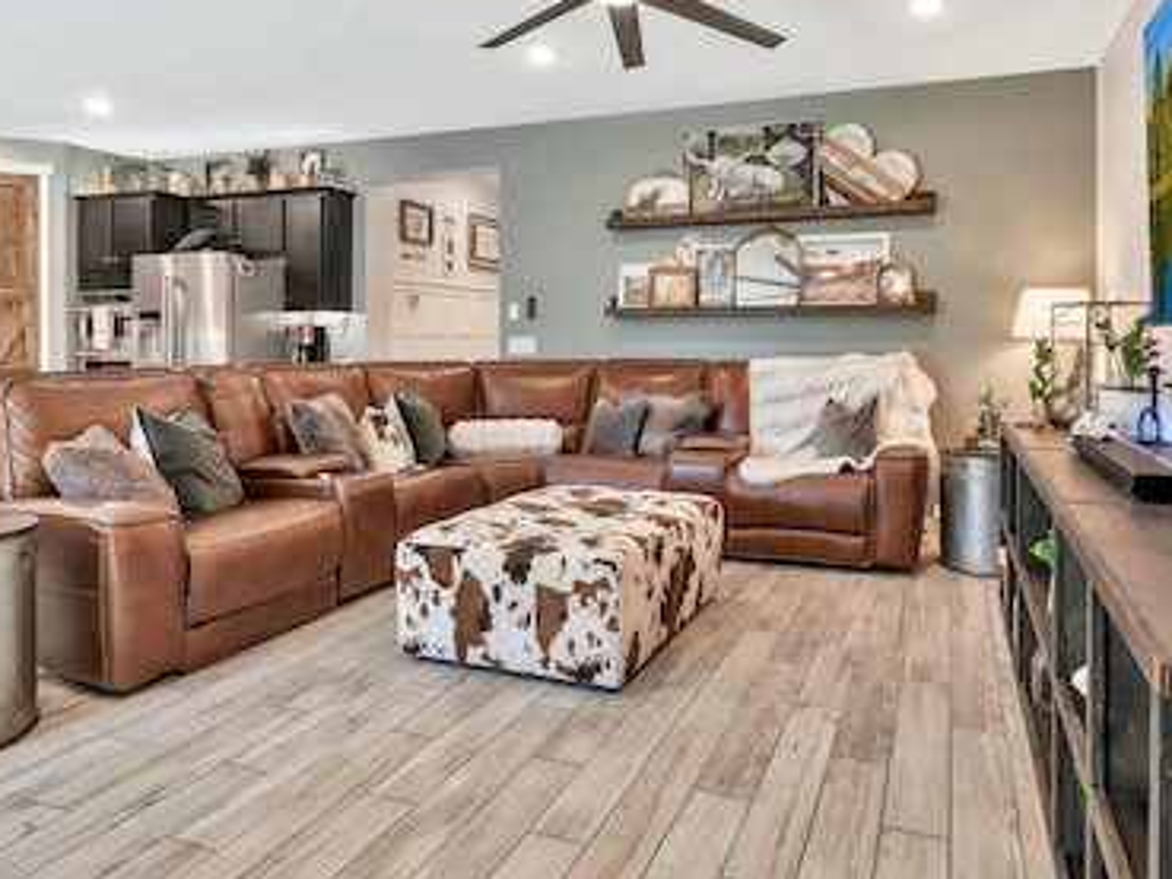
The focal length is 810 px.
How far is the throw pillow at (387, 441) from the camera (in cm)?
399.8
